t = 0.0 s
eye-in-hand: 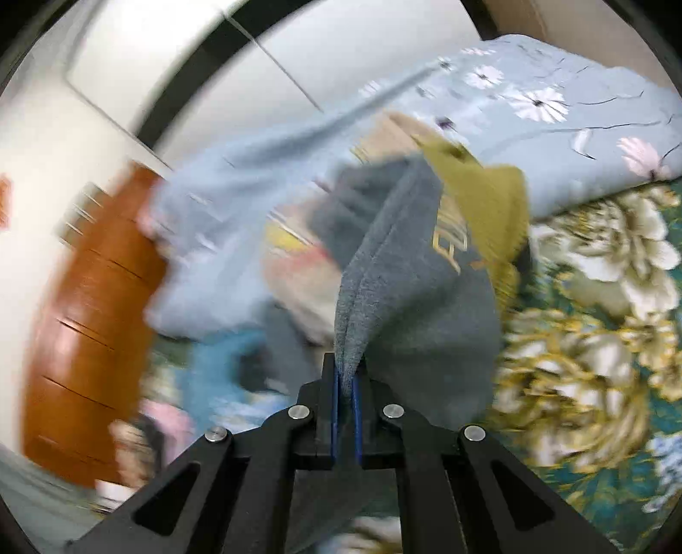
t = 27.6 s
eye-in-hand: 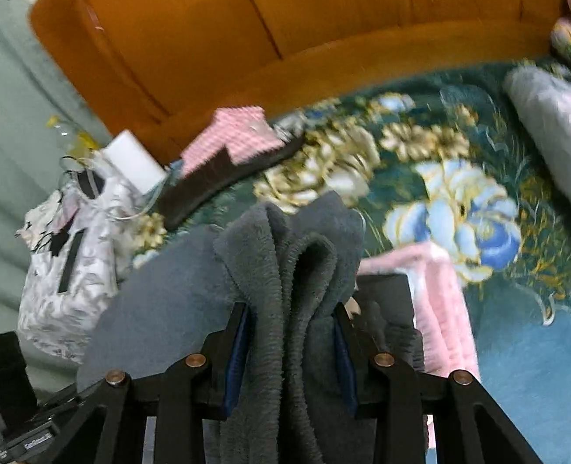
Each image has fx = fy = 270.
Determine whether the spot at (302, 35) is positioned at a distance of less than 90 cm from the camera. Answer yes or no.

Yes.

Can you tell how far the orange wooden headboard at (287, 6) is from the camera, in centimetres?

37.3 cm.

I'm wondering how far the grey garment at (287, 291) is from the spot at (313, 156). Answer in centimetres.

43.8 cm.

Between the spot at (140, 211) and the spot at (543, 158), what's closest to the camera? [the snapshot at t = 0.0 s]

The spot at (543, 158).

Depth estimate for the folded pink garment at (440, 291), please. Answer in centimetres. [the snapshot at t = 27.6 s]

23.0 cm.

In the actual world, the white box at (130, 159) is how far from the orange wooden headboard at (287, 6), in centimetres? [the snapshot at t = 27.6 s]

46.6 cm.

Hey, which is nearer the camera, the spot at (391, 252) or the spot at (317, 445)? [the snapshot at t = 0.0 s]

The spot at (317, 445).

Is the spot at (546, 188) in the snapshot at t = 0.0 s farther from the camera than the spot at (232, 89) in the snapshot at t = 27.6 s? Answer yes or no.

No.

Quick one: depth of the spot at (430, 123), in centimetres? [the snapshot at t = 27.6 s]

44.6 cm.

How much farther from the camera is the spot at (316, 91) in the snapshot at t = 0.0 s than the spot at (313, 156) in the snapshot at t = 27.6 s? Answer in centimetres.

63.7 cm.

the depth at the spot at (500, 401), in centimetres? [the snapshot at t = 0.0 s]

21.7 cm.

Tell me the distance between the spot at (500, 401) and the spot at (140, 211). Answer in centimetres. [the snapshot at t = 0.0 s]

162.3 cm.

